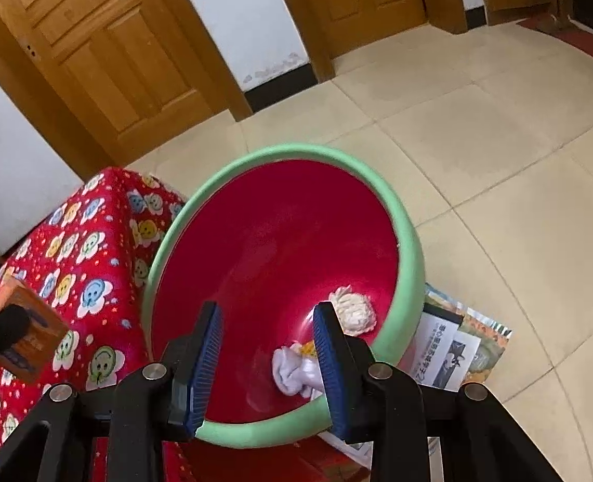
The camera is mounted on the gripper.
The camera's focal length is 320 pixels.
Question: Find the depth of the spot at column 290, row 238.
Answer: 362 mm.

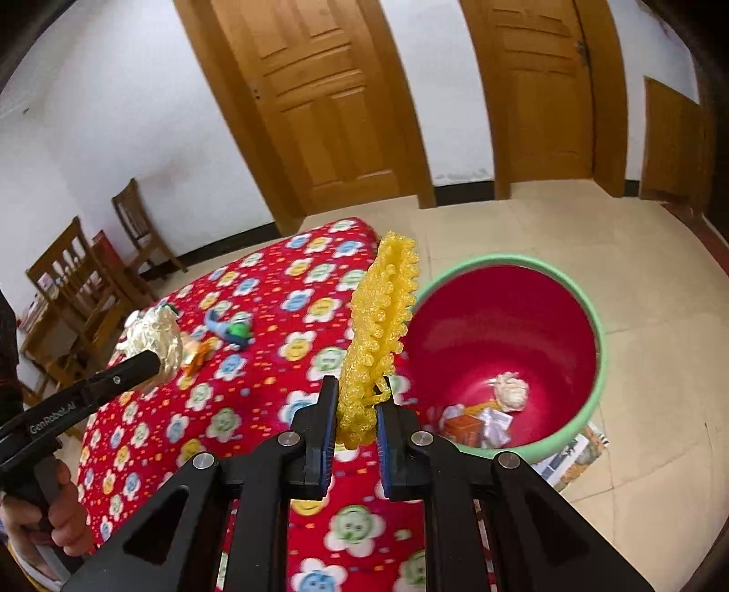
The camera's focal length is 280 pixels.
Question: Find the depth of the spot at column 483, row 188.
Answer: 1341 mm.

